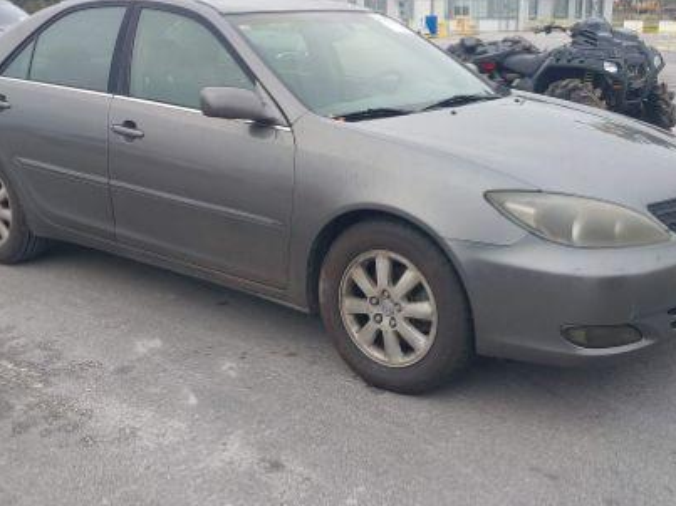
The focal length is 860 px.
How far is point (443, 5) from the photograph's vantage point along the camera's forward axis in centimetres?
4579

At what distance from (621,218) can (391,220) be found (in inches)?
34.2

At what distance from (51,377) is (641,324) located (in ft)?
7.94

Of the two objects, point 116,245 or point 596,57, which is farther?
point 596,57

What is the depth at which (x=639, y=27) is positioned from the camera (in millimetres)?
43416

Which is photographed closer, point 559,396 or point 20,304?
point 559,396

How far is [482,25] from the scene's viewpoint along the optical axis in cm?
4608

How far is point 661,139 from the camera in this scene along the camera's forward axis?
13.4 feet

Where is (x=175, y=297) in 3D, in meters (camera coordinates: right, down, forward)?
(-0.88, 0.24, 4.67)

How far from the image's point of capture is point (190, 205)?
4.02m

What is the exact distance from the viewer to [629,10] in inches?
2140

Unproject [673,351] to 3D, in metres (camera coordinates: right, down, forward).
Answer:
(1.51, 0.44, 3.90)

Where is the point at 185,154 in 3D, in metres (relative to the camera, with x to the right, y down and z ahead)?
(-0.71, -0.46, 4.00)

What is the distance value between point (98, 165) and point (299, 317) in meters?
1.29

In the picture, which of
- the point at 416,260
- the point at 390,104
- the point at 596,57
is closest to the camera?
the point at 416,260

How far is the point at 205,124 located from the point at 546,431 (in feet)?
6.56

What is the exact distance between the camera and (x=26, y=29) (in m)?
4.98

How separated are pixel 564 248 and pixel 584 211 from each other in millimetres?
167

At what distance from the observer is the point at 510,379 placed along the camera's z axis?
3.65 meters

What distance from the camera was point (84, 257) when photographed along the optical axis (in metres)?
5.40

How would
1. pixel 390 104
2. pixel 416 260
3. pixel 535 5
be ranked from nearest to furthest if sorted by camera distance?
pixel 416 260 → pixel 390 104 → pixel 535 5

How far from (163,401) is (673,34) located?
137 feet
